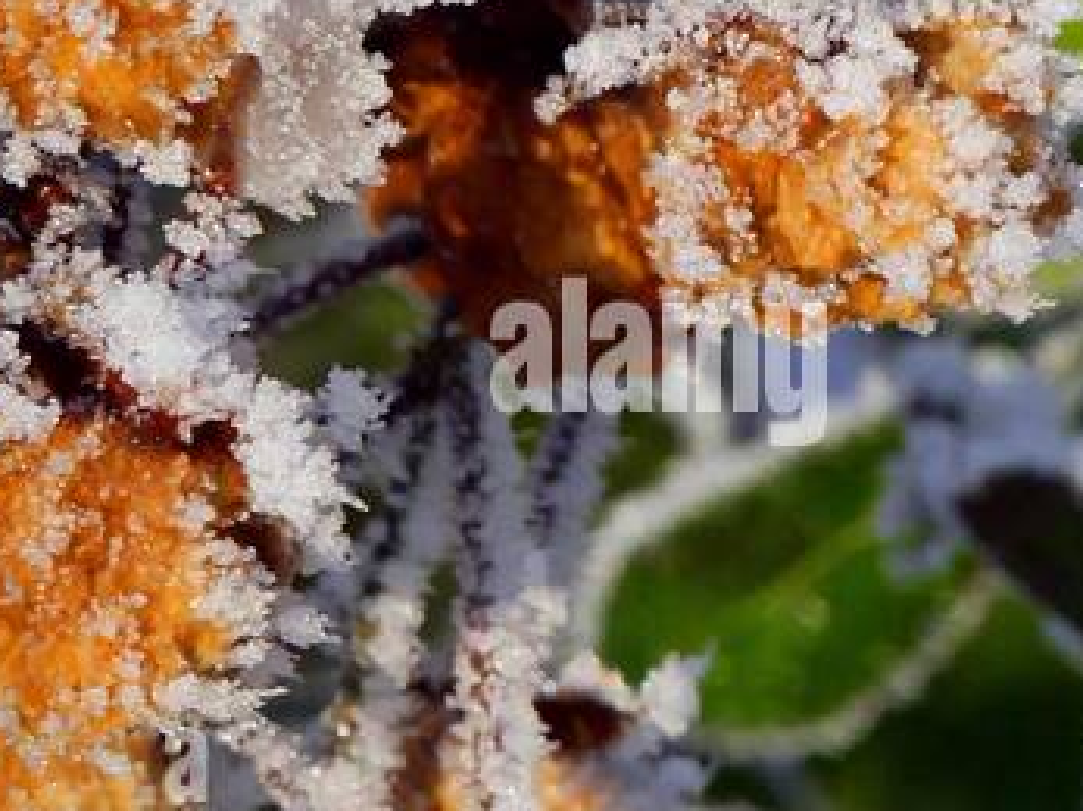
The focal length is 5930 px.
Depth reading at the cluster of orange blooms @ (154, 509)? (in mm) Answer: 295 mm
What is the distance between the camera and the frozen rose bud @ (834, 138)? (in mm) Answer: 297 mm
